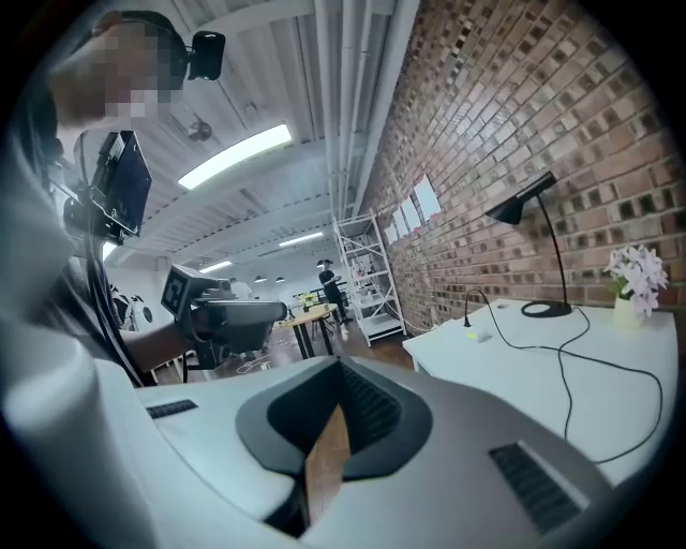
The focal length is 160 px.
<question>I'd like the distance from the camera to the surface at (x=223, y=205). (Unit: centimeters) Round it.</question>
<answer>249 cm</answer>
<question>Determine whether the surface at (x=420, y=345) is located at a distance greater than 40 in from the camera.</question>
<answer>no</answer>
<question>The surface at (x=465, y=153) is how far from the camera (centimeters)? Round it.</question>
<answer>59 cm</answer>
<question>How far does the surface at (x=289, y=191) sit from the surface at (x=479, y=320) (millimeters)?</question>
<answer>3271 mm</answer>
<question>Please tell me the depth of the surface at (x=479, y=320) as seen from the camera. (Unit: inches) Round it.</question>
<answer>21 in</answer>
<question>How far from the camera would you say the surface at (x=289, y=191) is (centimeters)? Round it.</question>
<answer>282 cm</answer>
